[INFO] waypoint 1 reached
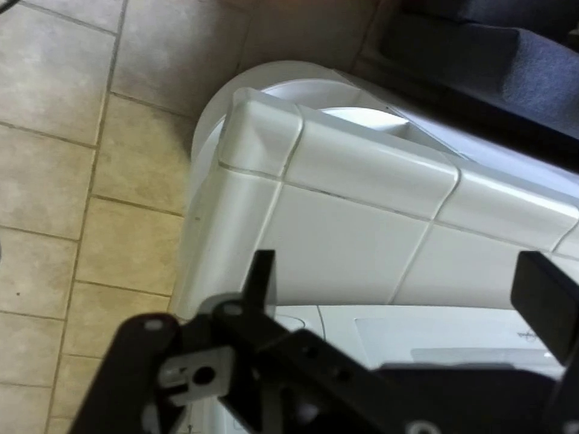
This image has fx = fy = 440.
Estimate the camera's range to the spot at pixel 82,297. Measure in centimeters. 137.7 centimeters
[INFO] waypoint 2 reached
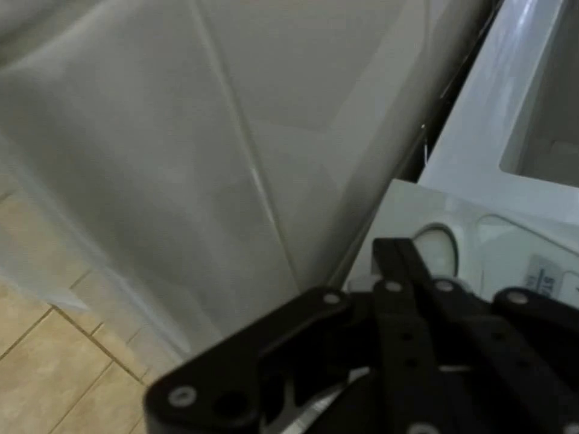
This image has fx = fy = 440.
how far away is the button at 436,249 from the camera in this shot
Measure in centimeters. 17.3 centimeters
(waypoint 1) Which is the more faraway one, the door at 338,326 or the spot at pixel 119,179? the spot at pixel 119,179
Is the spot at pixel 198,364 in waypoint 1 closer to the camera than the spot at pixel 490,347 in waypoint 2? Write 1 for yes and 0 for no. 0
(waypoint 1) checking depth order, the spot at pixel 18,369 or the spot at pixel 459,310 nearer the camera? the spot at pixel 459,310
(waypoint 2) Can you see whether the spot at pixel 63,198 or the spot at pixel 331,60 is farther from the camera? the spot at pixel 331,60
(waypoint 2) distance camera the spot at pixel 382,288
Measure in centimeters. 12.5 centimeters
